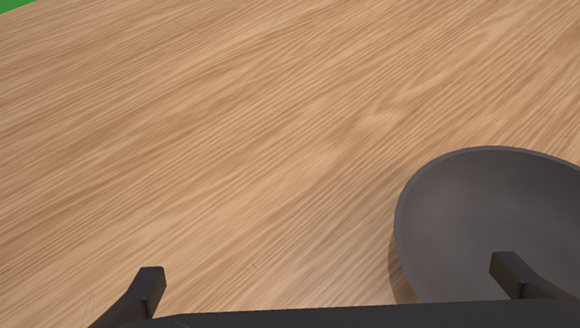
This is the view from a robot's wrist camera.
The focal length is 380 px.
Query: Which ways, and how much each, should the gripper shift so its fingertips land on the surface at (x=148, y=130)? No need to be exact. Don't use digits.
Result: eleven centimetres left, zero centimetres up, sixteen centimetres forward
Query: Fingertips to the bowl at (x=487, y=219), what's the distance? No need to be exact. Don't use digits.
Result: twelve centimetres
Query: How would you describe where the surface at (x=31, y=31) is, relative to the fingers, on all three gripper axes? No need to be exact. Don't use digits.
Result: twenty-five centimetres left, seven centimetres up, twenty-nine centimetres forward
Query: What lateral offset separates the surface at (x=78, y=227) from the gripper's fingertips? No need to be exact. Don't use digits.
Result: thirteen centimetres left
